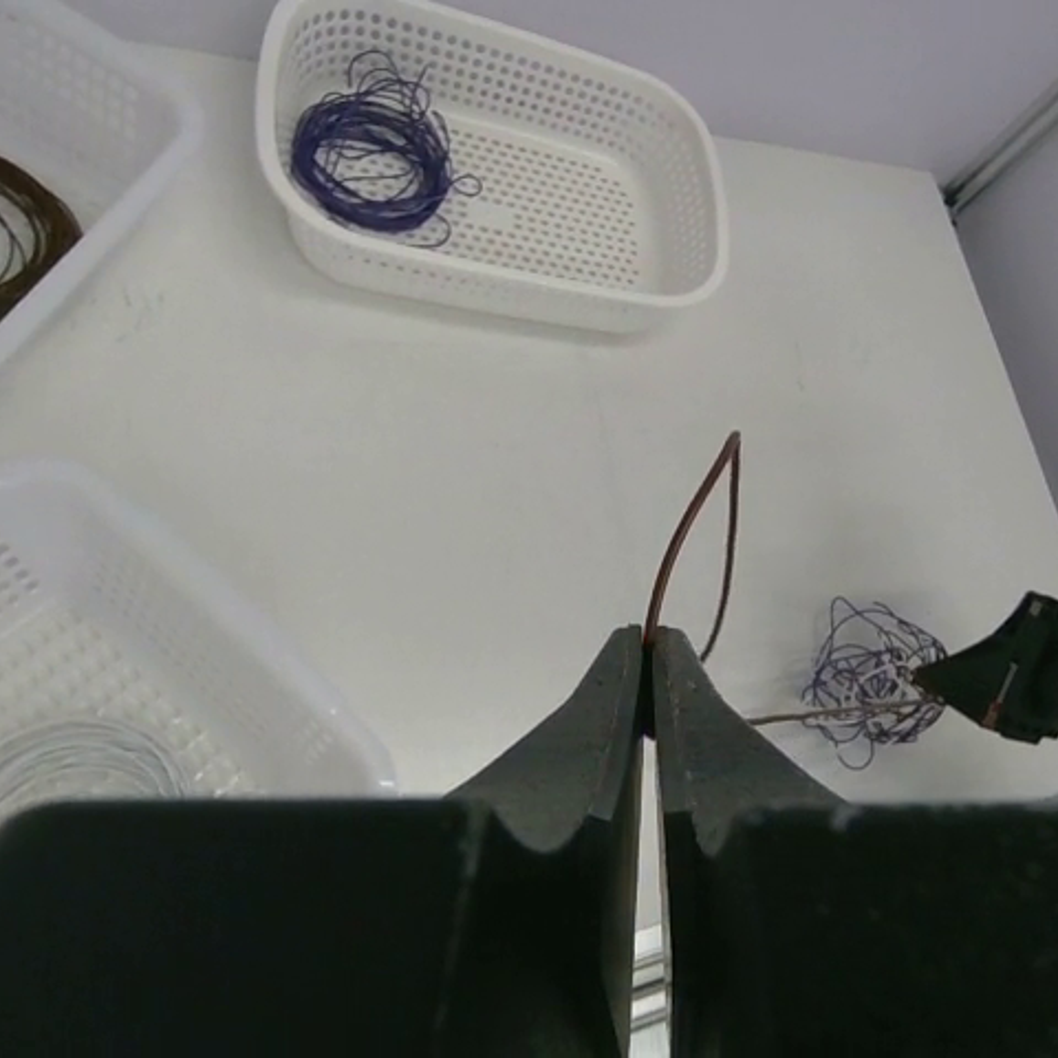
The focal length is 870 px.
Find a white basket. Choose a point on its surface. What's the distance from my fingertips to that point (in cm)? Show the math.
Where the fingertips would meet: at (619, 648), depth ≈ 14.9 cm
White basket: at (596, 221), depth ≈ 77.3 cm
Forward = object depth - fingertip depth = 77.3 - 14.9 = 62.4 cm
Right of the fingertips ≈ -2.7 cm
Down from the fingertips ≈ -31.2 cm
Distance = sqrt(forward^2 + right^2 + down^2) = sqrt(62.4^2 + (-2.7)^2 + (-31.2)^2) = 69.8 cm
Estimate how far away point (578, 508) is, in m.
0.674
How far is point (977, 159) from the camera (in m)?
1.015
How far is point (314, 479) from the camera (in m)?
0.600
